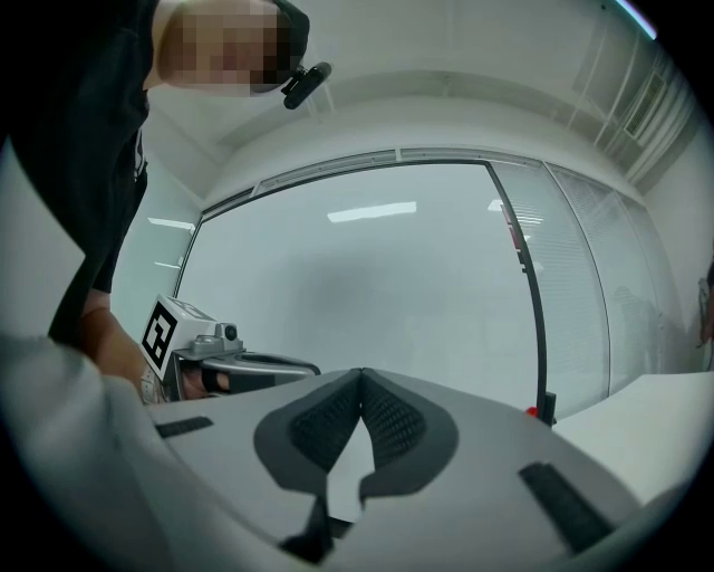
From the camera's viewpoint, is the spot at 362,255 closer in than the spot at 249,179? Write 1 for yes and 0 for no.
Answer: 1
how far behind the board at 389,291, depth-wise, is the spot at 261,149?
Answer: It's 112.0 cm farther away.
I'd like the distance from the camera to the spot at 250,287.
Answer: About 40.7 cm.
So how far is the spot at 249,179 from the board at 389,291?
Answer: Close to 174.2 cm.
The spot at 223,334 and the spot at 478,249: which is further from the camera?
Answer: I think the spot at 478,249.
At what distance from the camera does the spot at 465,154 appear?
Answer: The camera is 82.1 cm from the spot at 465,154.
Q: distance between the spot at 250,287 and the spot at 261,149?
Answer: Roughly 201.5 cm in a straight line.
